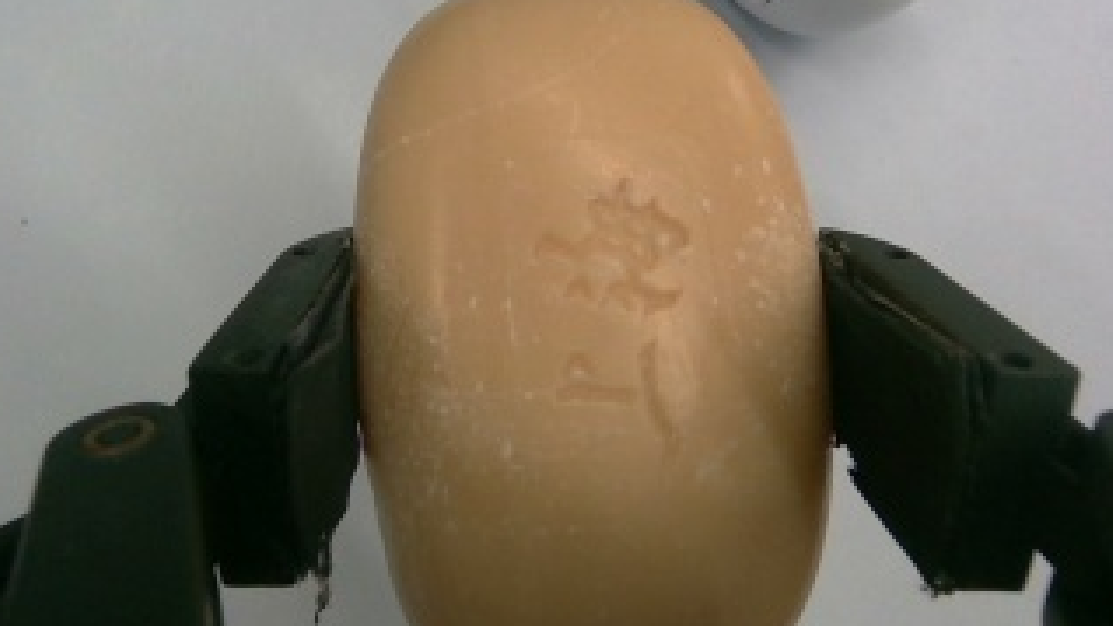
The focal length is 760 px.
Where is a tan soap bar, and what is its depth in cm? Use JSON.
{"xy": [593, 340], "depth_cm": 7.6}
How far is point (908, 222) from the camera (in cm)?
24.3
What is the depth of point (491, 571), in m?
0.075
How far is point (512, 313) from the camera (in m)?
0.078
